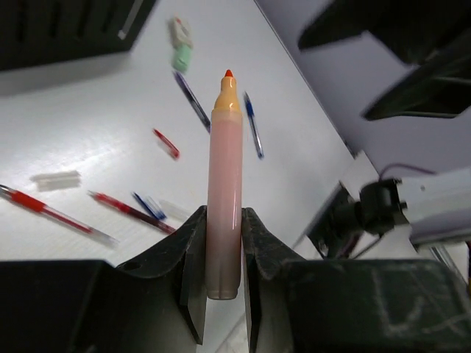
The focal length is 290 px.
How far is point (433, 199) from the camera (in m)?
0.441
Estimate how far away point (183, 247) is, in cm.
9.0
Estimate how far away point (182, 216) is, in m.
0.386
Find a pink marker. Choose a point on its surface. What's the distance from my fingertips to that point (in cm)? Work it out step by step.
Where the fingertips would meet: at (226, 212), depth ≈ 14.9 cm
Pink marker: at (224, 187), depth ≈ 11.5 cm
Ahead = object depth - fingertip depth = 11.5 - 14.9 = -3.4 cm
Right of the fingertips ≈ 0.1 cm
Down from the fingertips ≈ -1.3 cm
Total distance = √(ahead² + right² + down²) = √((-3.4)² + 0.1² + (-1.3)²) = 3.6 cm
